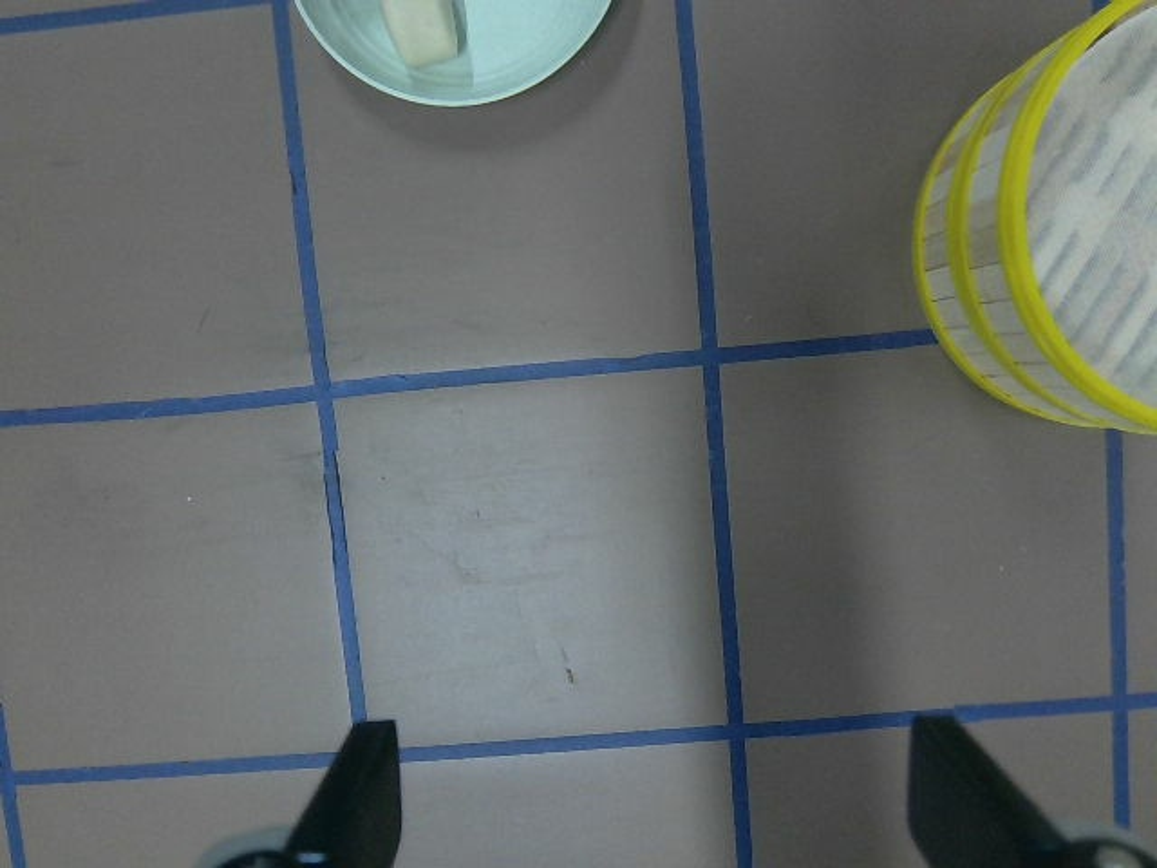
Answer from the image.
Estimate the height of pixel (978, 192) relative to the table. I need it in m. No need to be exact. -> 0.09 m
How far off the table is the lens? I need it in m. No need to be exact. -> 0.51 m
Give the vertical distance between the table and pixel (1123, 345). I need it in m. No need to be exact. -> 0.09 m
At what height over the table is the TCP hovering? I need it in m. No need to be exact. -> 0.36 m
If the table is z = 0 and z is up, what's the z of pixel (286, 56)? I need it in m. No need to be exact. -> 0.00 m
